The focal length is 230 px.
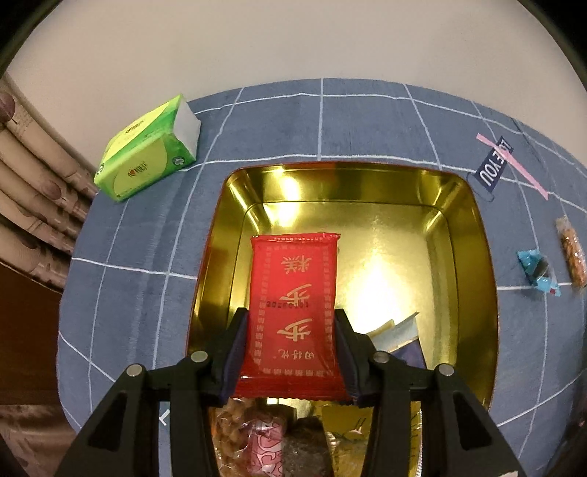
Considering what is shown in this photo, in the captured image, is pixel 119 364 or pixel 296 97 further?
pixel 296 97

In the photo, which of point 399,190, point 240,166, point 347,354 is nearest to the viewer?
point 347,354

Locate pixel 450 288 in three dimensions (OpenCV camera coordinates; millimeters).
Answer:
(122, 27, 137)

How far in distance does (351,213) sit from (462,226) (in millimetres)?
90

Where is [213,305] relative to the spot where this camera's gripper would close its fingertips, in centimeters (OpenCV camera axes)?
(-4.8, -0.2, 0.4)

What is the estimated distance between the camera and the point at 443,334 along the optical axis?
0.127 meters

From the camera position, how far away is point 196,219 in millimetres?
197

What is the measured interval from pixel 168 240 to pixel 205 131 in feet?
0.524

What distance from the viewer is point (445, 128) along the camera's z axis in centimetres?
19.1

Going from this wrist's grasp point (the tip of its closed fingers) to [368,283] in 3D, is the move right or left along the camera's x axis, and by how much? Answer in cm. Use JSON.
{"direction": "right", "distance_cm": 5.6}

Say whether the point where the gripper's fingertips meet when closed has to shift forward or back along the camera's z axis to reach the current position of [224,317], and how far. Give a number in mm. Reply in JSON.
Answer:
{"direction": "forward", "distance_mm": 19}

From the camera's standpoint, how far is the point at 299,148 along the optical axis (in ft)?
0.686

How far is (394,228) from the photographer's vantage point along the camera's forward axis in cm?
16.2

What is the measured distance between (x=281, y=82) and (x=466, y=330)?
376 mm

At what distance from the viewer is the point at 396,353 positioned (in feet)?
0.333

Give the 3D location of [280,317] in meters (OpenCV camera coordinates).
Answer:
(-0.005, 0.033, 0.110)

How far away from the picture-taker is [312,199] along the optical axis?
17.7 centimetres

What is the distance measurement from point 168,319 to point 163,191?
5.81 inches

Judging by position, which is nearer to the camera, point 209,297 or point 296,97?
point 209,297

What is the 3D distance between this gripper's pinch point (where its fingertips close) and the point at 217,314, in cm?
4.8

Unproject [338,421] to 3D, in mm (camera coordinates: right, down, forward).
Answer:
(24, 82, 85)

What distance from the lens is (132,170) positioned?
0.203m

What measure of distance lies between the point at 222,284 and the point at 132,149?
0.189m

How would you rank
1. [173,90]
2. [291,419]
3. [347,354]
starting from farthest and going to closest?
[173,90]
[291,419]
[347,354]

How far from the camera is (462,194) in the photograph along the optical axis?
11.9cm

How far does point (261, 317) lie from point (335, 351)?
0.135 ft

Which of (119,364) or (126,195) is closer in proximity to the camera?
(119,364)
